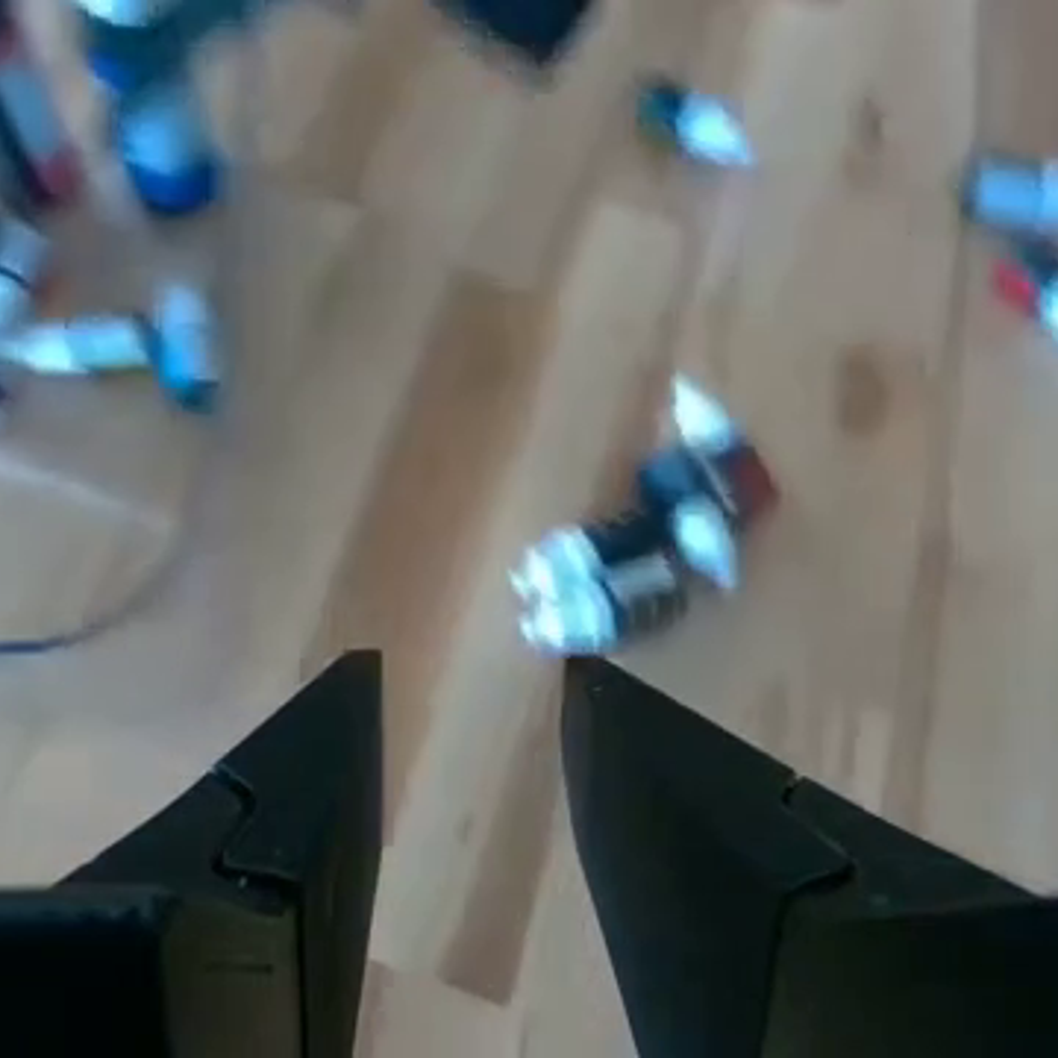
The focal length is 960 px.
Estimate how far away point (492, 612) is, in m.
0.303
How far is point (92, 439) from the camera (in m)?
0.330
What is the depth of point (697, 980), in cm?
7.1
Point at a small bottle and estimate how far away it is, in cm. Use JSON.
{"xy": [624, 603], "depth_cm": 28.9}
